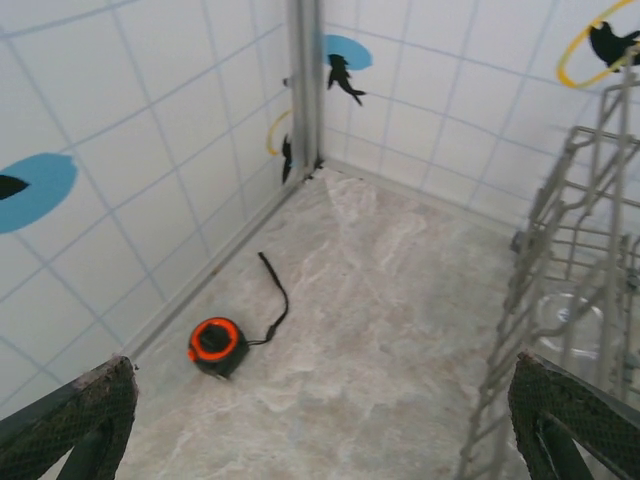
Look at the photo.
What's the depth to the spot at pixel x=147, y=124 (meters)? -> 0.371
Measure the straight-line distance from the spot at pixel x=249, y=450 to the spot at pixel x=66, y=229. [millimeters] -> 256
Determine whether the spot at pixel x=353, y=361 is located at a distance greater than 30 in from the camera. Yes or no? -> no
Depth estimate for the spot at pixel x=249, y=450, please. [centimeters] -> 35.4
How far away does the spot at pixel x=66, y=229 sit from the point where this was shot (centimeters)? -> 34.2
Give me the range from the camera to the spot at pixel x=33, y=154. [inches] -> 11.6
